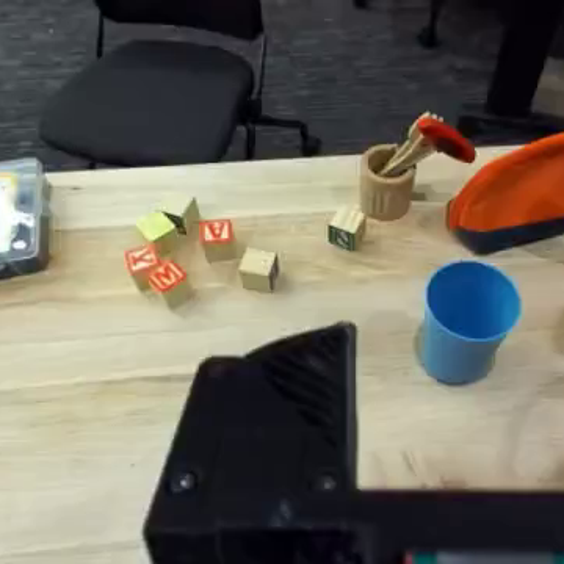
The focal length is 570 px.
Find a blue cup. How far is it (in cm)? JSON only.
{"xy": [469, 320], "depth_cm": 52.0}
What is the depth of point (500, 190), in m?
0.568
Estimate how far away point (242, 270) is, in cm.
55.0
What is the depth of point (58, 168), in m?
1.853
